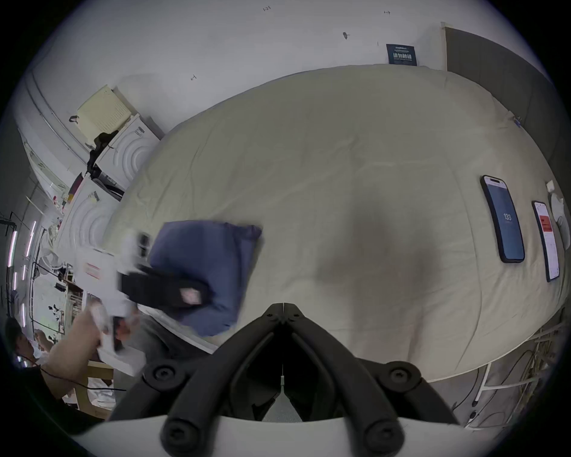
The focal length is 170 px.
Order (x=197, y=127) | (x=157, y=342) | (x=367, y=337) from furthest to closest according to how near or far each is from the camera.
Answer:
(x=197, y=127) → (x=157, y=342) → (x=367, y=337)

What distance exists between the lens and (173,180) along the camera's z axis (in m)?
0.47

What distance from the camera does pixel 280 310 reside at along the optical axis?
91 millimetres

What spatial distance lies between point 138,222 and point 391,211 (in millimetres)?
710

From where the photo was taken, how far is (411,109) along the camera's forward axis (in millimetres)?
266

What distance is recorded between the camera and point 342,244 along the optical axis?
0.674 feet

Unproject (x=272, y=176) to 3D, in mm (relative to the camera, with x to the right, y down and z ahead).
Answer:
(-24, -95, 302)

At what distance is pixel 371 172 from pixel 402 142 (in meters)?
0.10

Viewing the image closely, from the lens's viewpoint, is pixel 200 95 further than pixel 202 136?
Yes

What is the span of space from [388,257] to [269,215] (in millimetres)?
179

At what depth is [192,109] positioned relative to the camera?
1.01m

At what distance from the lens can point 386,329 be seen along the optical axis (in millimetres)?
144

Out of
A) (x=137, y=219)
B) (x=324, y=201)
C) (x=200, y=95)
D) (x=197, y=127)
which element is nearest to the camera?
(x=324, y=201)

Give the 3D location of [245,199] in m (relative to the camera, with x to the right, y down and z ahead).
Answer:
(-0.071, -0.052, 0.299)

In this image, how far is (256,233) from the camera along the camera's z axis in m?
0.25

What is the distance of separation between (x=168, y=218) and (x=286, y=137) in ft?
1.15

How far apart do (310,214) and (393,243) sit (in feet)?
0.39

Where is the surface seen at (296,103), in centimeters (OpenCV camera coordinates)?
(3.2, -37.7, 42.9)

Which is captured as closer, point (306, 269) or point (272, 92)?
point (306, 269)

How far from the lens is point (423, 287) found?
0.478 ft

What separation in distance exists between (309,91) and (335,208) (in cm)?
50.2

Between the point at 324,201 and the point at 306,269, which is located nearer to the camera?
the point at 306,269

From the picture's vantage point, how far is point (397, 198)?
7.97 inches
